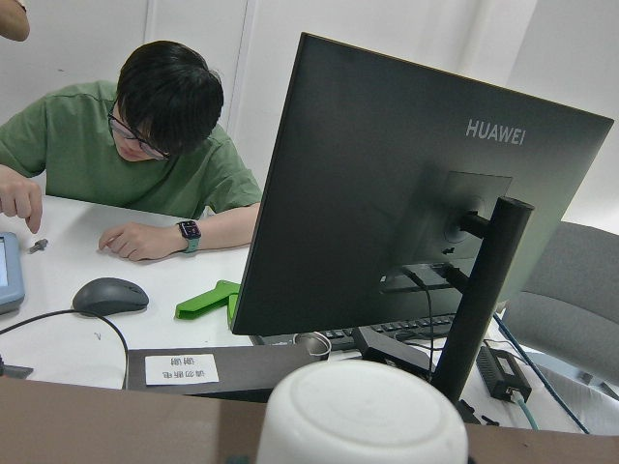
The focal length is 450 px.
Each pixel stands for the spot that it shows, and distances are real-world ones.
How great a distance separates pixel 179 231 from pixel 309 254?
0.505 m

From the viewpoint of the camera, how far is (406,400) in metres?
0.151

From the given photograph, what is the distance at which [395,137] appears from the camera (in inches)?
17.68

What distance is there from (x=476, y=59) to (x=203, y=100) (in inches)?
54.87

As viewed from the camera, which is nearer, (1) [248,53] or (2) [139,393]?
(2) [139,393]

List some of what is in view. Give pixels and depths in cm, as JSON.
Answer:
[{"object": "monitor", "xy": [406, 203], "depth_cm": 49.8}]

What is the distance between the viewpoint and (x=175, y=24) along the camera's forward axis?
1.990 m

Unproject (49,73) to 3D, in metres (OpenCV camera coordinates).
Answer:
(-1.175, -0.707, 2.009)

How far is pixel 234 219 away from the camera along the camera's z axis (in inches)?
38.99

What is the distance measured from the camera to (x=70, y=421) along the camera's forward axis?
38.2 centimetres

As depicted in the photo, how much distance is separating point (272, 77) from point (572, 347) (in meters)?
1.654

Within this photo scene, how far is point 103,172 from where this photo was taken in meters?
1.024

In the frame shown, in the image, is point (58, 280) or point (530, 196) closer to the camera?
point (530, 196)

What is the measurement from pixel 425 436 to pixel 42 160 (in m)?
1.094

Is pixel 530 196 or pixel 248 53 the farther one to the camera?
pixel 248 53

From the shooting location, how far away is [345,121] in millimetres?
415

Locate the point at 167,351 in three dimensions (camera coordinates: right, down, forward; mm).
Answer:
(-174, 147, 545)

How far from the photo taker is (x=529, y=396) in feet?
2.386
